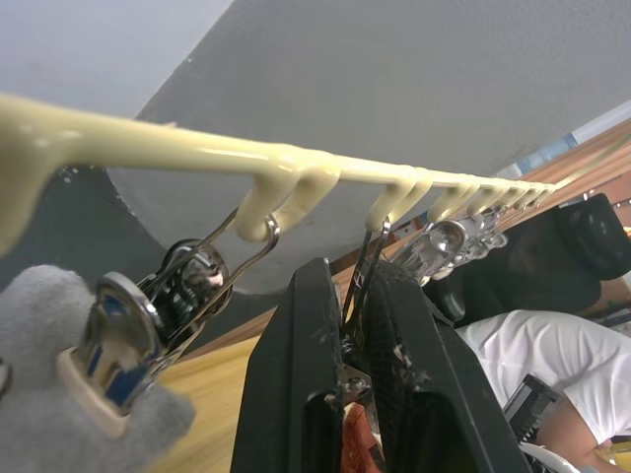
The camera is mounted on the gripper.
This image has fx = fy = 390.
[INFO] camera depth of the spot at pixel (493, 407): 2.4 inches
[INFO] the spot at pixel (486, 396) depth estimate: 2.4 inches
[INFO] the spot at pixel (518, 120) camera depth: 23.1 inches
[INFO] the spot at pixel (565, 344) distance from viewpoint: 37.8 inches
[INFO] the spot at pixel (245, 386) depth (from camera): 2.5 inches
